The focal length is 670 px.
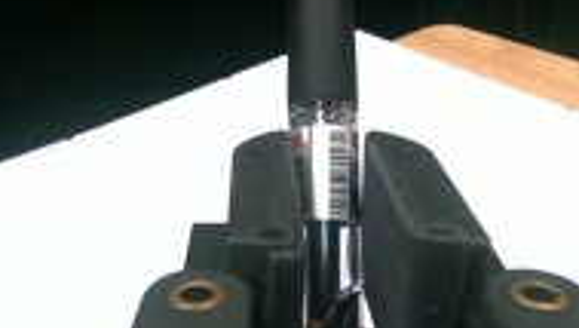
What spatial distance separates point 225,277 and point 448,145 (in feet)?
1.103

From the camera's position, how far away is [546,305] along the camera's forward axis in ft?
0.225

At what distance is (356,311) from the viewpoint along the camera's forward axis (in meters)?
0.088

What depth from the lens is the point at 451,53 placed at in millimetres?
546

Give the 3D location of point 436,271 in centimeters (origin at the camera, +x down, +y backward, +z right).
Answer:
(1.1, -7.3, 1.6)

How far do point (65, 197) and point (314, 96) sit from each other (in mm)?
313

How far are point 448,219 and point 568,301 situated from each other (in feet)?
0.048

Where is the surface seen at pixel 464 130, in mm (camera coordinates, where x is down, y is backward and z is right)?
(-20, -403, 104)

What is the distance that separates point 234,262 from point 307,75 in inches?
1.42

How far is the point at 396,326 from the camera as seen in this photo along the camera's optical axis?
0.078 m

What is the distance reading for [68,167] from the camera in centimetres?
40.8

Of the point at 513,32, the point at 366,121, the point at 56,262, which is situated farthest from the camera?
the point at 513,32

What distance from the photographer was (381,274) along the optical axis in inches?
3.28

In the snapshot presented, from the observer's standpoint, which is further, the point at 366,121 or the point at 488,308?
the point at 366,121

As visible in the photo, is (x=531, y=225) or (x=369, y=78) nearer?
(x=531, y=225)

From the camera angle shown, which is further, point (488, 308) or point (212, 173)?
point (212, 173)

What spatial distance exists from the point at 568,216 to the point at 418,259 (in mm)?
280

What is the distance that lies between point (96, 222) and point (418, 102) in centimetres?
21.8

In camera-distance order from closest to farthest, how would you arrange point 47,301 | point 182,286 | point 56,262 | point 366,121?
point 182,286 → point 47,301 → point 56,262 → point 366,121

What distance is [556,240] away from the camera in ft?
1.020

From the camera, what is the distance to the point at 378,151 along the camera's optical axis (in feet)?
0.305

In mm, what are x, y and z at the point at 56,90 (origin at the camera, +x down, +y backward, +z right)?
(-98, -866, -310)

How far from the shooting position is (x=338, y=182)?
0.306ft
